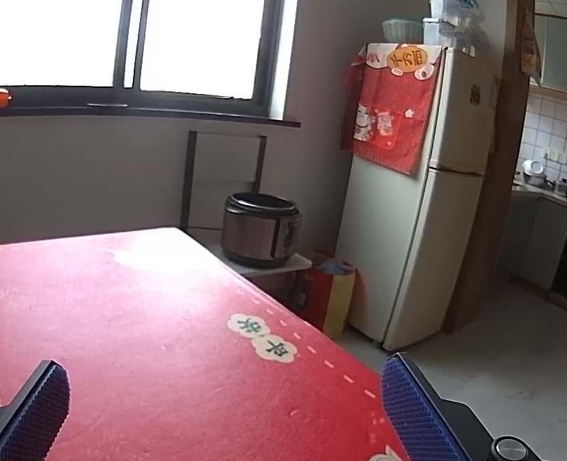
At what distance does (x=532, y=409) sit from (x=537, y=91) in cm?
293.4

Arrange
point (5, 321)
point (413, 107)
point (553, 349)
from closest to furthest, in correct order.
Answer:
1. point (5, 321)
2. point (413, 107)
3. point (553, 349)

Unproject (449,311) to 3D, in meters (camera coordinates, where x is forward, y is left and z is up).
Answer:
(2.140, -0.905, -0.417)

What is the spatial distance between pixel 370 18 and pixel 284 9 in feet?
1.58

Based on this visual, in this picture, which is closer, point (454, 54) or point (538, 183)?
point (454, 54)

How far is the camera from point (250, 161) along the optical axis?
177.8 cm

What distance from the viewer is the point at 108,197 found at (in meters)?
1.42

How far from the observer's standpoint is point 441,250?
1.84m

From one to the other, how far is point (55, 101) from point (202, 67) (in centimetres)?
64.3

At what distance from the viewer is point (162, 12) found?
1461 millimetres

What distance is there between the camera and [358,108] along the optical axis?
1906 millimetres

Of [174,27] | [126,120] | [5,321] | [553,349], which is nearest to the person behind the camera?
[5,321]

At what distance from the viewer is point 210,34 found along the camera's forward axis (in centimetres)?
163.9

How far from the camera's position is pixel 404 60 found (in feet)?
5.49

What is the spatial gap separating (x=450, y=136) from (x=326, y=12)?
2.624 ft

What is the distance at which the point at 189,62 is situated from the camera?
1.62 m

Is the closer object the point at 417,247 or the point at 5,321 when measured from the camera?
the point at 5,321

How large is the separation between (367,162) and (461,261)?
27.25 inches

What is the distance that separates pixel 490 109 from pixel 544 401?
4.554ft

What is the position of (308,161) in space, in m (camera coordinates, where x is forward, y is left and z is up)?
(1.977, -0.123, 0.323)

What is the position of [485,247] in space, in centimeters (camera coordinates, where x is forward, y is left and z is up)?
(210.9, -109.5, -7.6)

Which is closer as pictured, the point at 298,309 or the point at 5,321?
the point at 5,321

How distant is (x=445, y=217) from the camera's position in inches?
69.42
